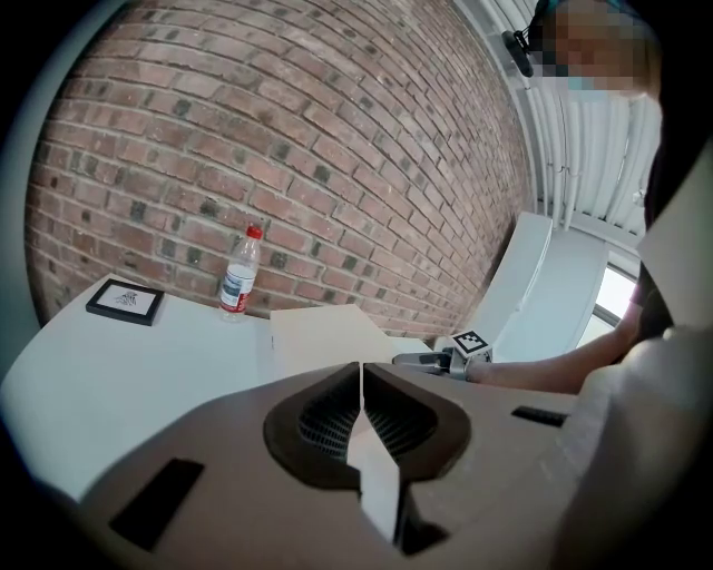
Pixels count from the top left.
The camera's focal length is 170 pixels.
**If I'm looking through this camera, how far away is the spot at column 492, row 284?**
1048 millimetres.

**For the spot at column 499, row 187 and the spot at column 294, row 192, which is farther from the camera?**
The spot at column 499, row 187.

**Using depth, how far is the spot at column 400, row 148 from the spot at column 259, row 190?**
408 millimetres.

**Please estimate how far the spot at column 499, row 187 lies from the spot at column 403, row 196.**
826 millimetres.

